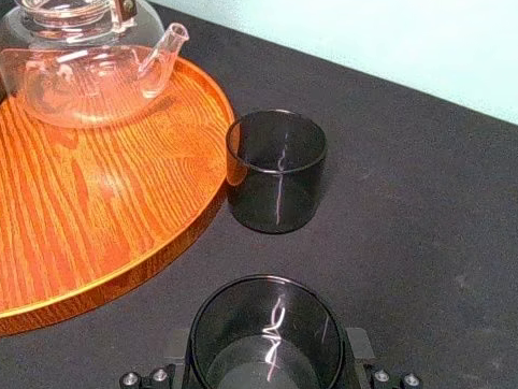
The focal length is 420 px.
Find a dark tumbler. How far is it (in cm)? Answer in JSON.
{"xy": [275, 147], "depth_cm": 31.6}
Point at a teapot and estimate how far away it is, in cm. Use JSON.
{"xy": [80, 61], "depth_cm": 32.3}
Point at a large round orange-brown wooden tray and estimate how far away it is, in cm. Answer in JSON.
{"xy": [46, 220], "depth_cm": 29.4}
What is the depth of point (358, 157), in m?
0.35
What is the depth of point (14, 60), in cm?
33.2
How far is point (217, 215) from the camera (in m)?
0.30
